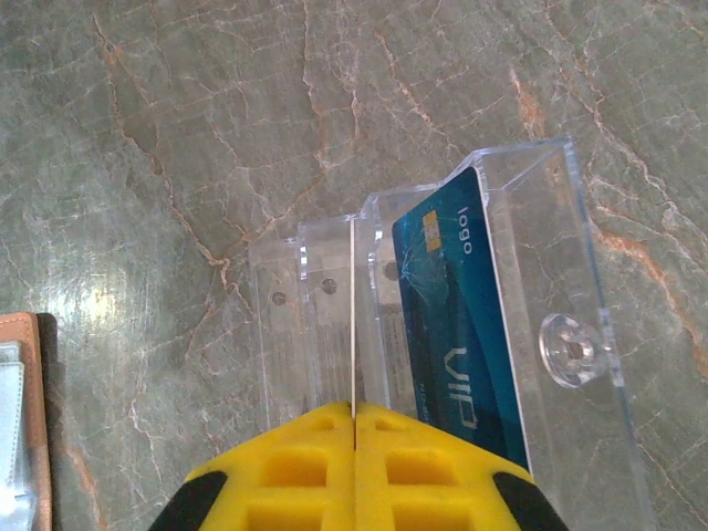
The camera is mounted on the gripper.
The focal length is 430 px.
<question>What's the depth to the spot at [521, 139]?</question>
<answer>0.205 metres</answer>
<question>What's the camera depth reading for the spot at [493, 107]?</question>
<answer>0.208 metres</answer>
<question>Estimate the camera's range to the spot at [642, 211].</question>
<answer>0.198 metres</answer>
